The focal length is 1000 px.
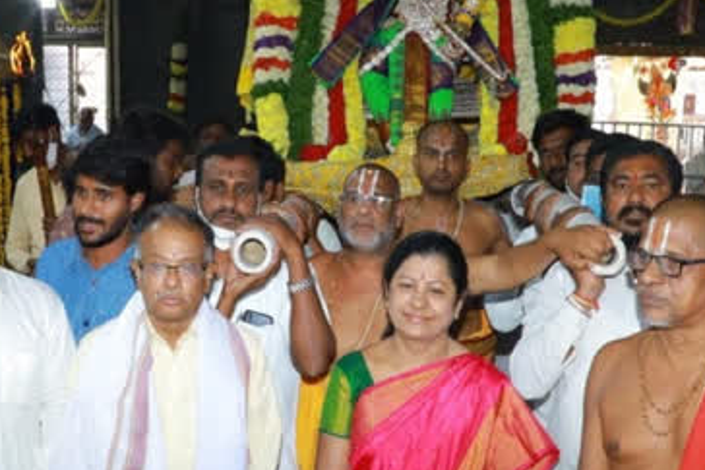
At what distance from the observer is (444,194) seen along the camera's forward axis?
4317 mm

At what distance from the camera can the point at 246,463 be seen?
8.40ft

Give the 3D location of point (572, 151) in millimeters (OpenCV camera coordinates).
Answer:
(1118, -426, 5105)

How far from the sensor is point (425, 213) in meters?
4.32

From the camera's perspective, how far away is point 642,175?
3.23 metres

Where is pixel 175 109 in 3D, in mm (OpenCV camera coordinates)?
(-2619, -1862, 14717)

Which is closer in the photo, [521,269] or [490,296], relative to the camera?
[521,269]

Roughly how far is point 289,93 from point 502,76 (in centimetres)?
130

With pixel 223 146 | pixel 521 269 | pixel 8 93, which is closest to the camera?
pixel 521 269

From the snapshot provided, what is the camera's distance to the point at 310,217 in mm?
3581

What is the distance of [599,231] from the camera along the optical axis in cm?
259

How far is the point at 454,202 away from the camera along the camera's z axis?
14.3ft

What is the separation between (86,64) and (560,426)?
1357cm

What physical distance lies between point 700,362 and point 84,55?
14.1 m

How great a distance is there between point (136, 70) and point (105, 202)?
12387 mm

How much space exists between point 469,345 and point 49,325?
1.87 metres

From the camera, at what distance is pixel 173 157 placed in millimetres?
4654

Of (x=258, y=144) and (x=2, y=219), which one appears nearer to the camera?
(x=258, y=144)

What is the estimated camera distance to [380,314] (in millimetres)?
3422

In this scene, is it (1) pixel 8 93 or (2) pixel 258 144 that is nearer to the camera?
(2) pixel 258 144

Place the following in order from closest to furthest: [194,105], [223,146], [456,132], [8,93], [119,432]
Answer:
[119,432] → [223,146] → [456,132] → [8,93] → [194,105]

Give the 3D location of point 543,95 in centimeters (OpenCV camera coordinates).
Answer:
(119, -87, 623)

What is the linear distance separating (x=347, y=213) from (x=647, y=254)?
131cm
